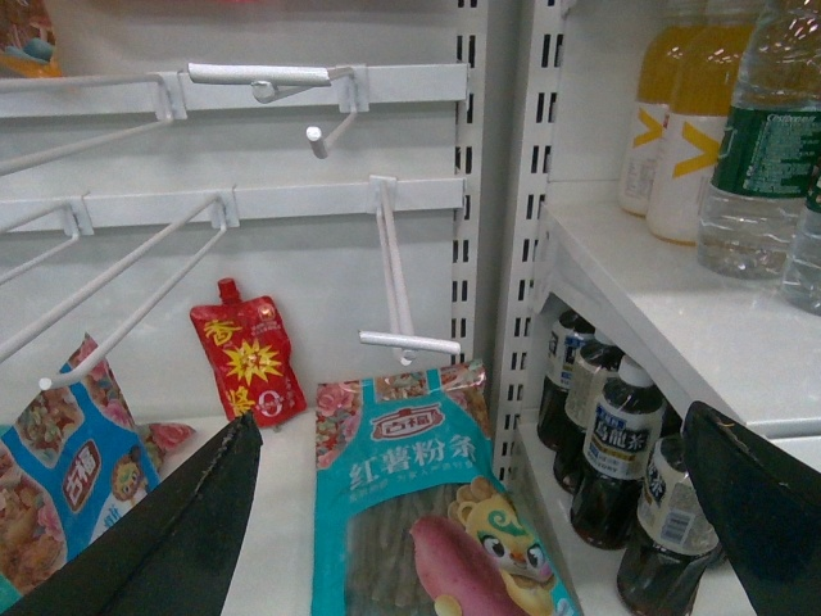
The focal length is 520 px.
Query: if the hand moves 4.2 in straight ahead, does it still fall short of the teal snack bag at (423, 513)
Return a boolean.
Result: true
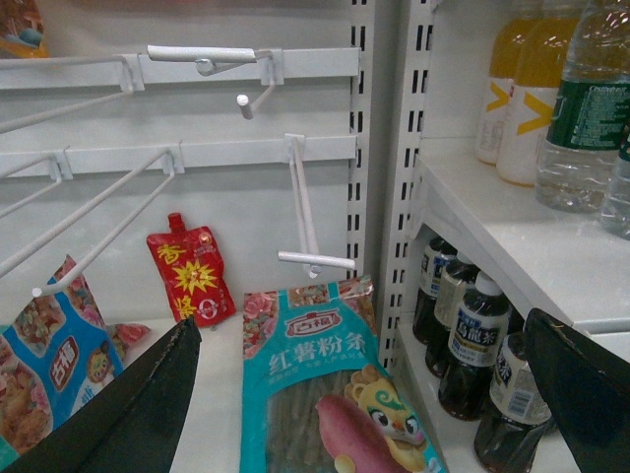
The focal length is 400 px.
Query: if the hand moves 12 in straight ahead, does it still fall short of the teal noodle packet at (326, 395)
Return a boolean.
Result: false
